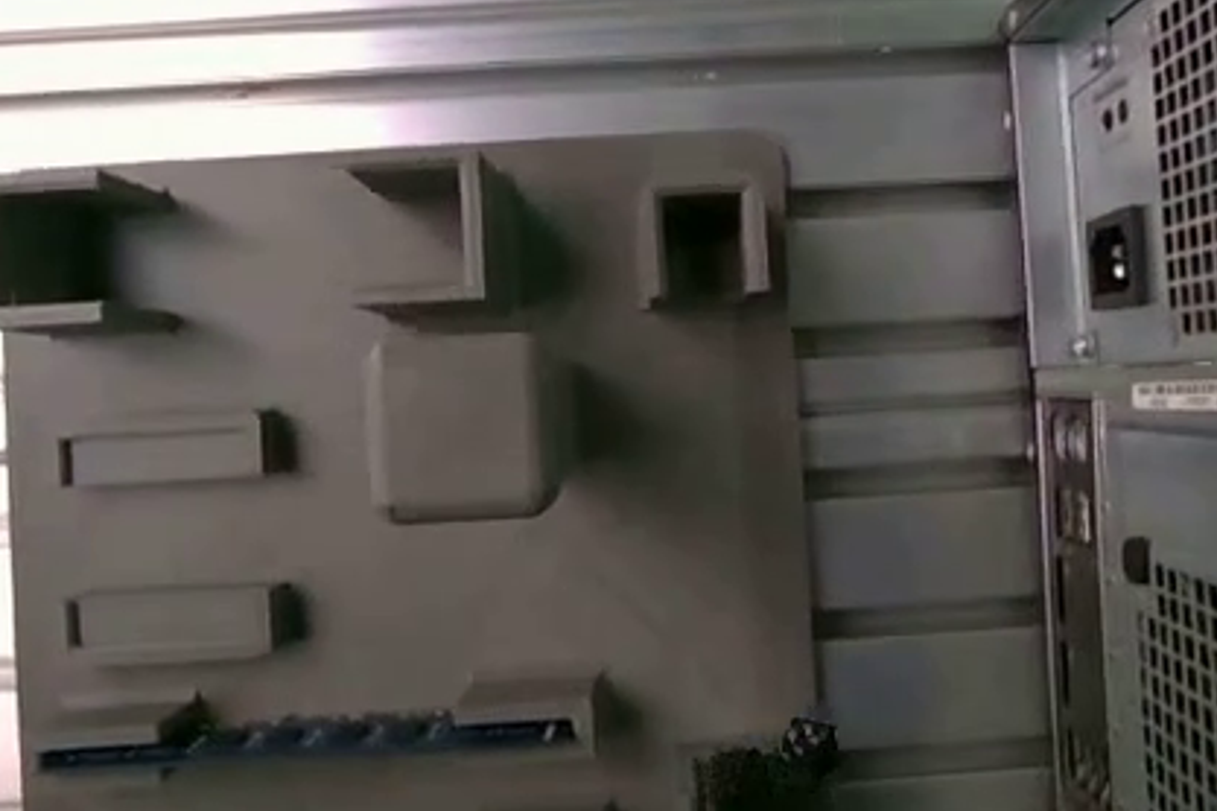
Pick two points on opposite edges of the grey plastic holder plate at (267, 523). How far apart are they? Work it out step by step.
Physical size ≈ 21.7 cm
Opposite edges: (13, 551), (799, 503)
Apparent size = √((799 − 13)² + (551 − 503)²) = 787 px
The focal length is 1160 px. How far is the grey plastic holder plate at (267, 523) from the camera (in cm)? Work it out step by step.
Distance = focal length × physical size ÷ apparent size = 1160 × 21.7 ÷ 787 = 32.0 cm
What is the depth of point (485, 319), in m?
0.32
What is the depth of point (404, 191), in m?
0.31
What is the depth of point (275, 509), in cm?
31.6
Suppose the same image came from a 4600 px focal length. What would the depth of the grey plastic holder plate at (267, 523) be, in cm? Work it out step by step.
Distance = focal length × physical size ÷ apparent size = 4600 × 21.7 ÷ 787 = 126.8 cm
